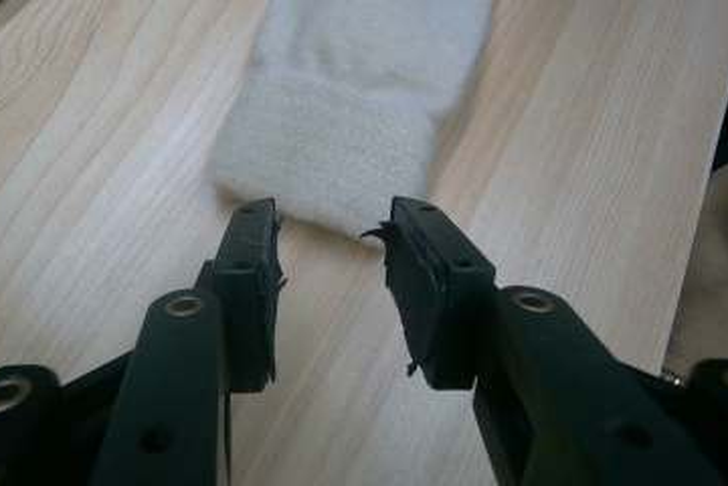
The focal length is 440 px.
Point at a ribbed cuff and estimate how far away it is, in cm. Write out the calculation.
Position in the image: (328, 152)
Endpoints: (227, 120), (423, 185)
Apparent size = √((423 - 227)² + (185 - 120)²) = 206 px
Actual size ≈ 7.3 cm
Depth = focal length · actual size / apparent size = 440 · 7.3 / 206 = 15.6 cm
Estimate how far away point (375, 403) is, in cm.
13.9
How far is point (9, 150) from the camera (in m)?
0.160
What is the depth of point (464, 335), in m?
0.078
